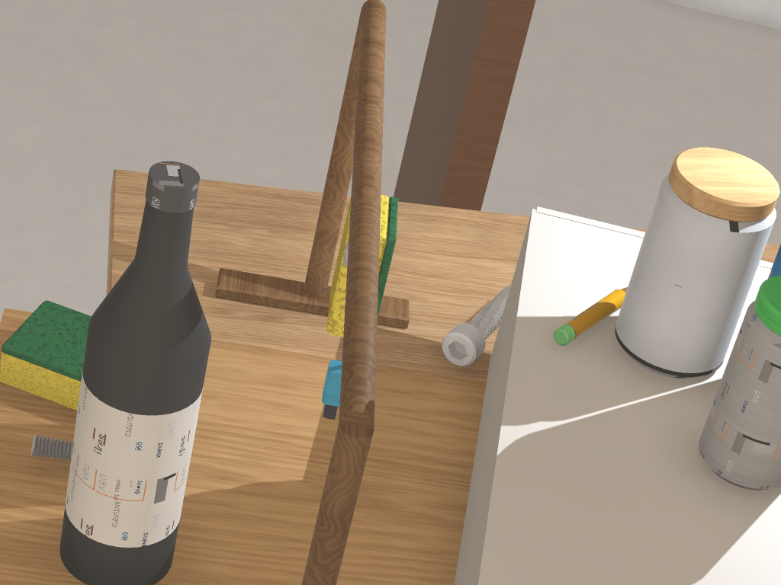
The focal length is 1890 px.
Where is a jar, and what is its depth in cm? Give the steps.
Pixel: (697, 262)
Opposite edges: (660, 374), (734, 152)
Apparent span = √((734 - 660)² + (374 - 152)²) = 234 px
True span ≈ 16.0 cm
Distance from the camera = focal length · true span / apparent span = 1890 · 16.0 / 234 = 129.2 cm
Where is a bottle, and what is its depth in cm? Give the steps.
Pixel: (139, 401)
Opposite edges: (83, 366), (203, 382)
Apparent span = √((203 - 83)² + (382 - 366)²) = 121 px
True span ≈ 7.4 cm
Distance from the camera = focal length · true span / apparent span = 1890 · 7.4 / 121 = 115.6 cm
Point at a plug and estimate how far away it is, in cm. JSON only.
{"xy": [332, 389], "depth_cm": 109.7}
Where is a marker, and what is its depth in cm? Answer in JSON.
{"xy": [589, 317], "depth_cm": 133.0}
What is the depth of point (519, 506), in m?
1.161
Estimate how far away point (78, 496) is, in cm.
121.1
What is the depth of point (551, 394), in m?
1.265
